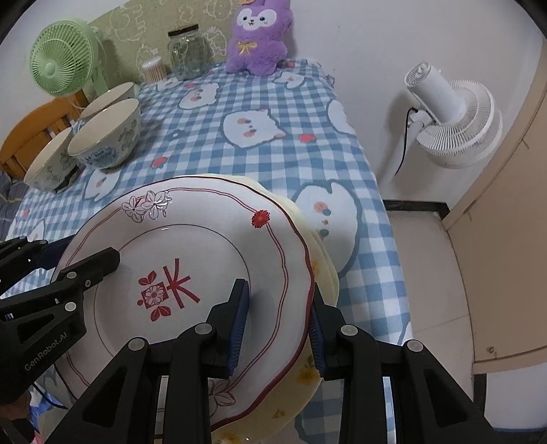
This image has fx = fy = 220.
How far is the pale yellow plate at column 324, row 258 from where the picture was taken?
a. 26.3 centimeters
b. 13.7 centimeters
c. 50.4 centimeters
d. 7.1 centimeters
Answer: b. 13.7 centimeters
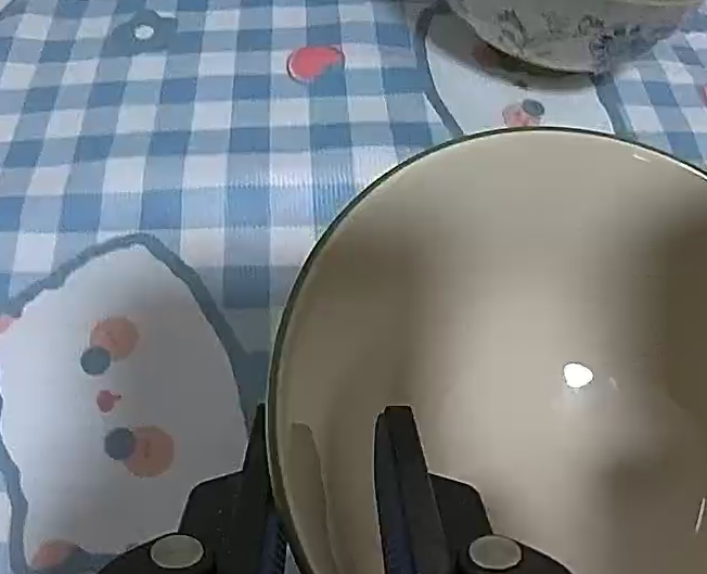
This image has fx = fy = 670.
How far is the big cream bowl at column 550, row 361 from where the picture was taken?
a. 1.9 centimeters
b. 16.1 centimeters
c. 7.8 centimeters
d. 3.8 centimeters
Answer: b. 16.1 centimeters
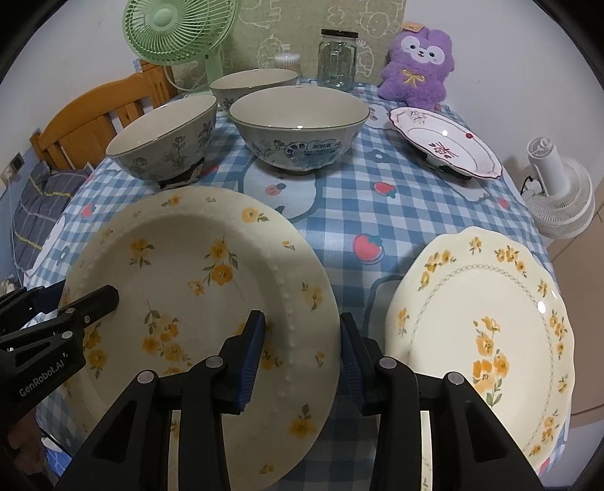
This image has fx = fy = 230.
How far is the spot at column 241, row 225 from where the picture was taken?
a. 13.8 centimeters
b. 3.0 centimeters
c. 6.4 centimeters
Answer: a. 13.8 centimeters
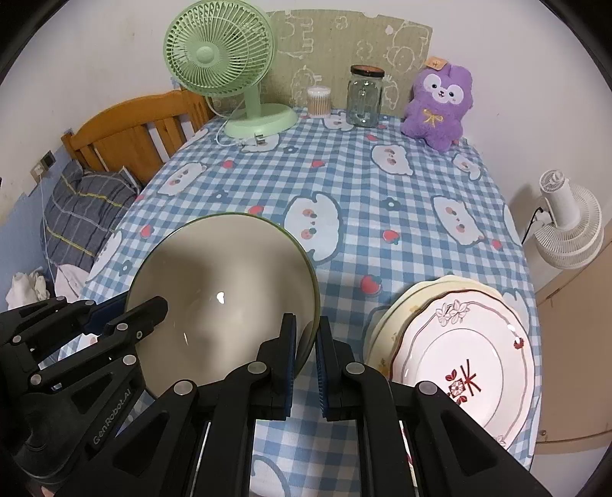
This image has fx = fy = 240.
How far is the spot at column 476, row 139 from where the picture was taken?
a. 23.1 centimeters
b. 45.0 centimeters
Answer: b. 45.0 centimeters
